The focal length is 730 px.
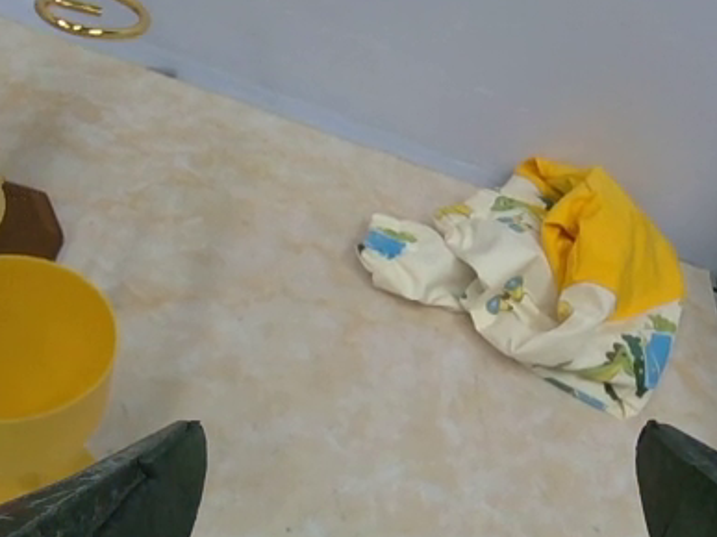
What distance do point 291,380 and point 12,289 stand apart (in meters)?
0.228

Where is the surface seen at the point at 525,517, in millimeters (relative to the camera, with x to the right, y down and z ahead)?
(123, 183, 512)

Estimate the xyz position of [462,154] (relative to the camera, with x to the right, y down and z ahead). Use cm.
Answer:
(10.8, -11.6, 75.2)

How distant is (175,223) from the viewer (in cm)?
59.6

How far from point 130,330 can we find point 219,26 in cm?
31.9

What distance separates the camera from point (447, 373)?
578 mm

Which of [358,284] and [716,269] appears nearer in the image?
[358,284]

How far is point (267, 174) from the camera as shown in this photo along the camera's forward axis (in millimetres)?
663

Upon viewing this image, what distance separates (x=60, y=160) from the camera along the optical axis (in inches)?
23.74

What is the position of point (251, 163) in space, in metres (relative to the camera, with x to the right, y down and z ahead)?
(-0.093, -0.091, 0.665)

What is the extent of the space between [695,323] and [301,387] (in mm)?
432

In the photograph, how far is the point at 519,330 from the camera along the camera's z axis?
1.915 feet

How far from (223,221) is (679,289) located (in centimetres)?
41.5

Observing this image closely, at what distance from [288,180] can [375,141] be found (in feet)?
0.380

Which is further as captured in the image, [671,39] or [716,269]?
[716,269]

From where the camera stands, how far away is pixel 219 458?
18.84 inches

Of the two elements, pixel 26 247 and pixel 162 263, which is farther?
pixel 162 263

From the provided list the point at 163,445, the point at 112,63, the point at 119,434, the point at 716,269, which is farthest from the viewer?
the point at 716,269

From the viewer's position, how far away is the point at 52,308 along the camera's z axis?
0.353 m

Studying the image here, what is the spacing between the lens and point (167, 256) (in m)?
0.572

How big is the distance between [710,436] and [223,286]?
44.6 centimetres

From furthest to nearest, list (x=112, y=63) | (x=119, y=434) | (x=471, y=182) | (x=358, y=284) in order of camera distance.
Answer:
1. (x=471, y=182)
2. (x=112, y=63)
3. (x=358, y=284)
4. (x=119, y=434)

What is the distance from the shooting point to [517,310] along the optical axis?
0.598m
